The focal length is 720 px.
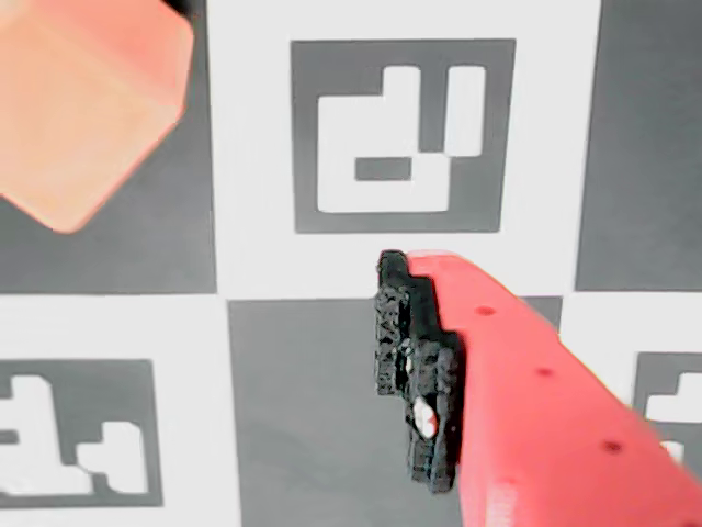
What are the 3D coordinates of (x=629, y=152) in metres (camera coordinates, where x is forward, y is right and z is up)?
(0.123, 0.044, 0.019)

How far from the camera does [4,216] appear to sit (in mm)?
123

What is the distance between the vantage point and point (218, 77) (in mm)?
115

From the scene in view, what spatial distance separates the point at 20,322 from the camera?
13.2 centimetres

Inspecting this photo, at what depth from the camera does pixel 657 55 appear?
116mm

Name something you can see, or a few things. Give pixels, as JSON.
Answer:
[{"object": "orange cube", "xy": [82, 104]}]

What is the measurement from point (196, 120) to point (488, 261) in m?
0.057

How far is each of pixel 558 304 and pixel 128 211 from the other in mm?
80

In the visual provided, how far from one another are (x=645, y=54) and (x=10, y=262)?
11.7 cm

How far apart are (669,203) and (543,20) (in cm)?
4.2

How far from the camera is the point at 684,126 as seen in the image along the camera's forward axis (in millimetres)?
122

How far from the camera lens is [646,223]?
12.9 cm

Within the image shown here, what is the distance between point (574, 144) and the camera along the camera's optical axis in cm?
12.2

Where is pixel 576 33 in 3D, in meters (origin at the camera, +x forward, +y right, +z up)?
(0.114, 0.032, 0.037)

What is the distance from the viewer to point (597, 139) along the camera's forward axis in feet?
0.400
